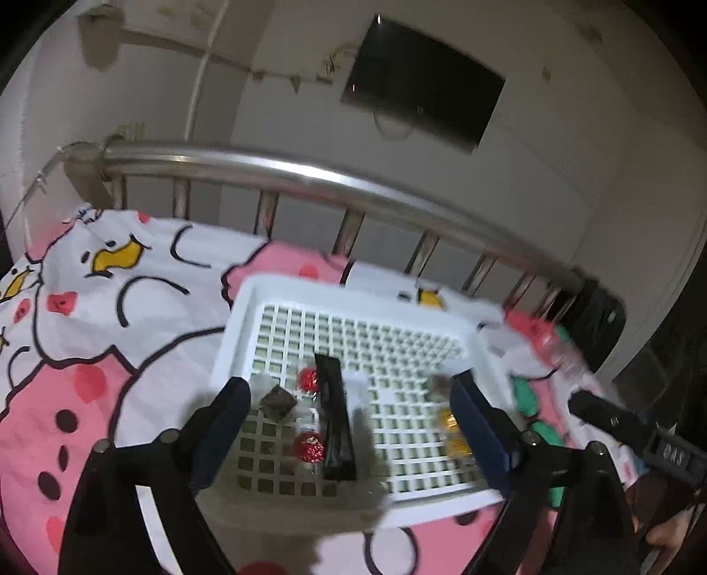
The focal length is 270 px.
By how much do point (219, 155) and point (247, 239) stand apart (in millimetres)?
133

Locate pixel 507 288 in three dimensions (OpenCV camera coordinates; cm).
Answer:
(36.2, -3.9, 54.5)

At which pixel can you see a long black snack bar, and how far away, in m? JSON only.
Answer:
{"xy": [336, 420], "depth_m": 0.189}

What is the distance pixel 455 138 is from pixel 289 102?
0.885 metres

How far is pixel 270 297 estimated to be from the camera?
0.990ft

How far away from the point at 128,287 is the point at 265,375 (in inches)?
7.54

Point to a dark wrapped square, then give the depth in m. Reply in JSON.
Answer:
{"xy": [277, 400], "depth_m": 0.199}

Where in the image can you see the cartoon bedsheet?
(89, 354)

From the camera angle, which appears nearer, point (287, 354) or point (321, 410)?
point (321, 410)

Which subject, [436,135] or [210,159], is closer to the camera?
[210,159]

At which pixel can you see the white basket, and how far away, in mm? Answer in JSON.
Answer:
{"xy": [248, 305], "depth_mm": 257}

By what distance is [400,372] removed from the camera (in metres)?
0.285

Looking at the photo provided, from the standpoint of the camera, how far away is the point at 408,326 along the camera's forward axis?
349mm

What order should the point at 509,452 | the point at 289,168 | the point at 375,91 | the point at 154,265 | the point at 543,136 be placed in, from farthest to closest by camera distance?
the point at 543,136
the point at 375,91
the point at 289,168
the point at 154,265
the point at 509,452

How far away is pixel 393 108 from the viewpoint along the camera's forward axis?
3.567 ft

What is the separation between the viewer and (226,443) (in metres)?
0.083

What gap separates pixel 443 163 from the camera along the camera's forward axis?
1.278 m

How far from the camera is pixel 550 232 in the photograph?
1.544m

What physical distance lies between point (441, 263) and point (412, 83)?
42.40 inches

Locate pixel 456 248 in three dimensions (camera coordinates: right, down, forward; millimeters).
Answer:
(194, -103, 459)

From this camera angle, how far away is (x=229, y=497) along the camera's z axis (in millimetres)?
139
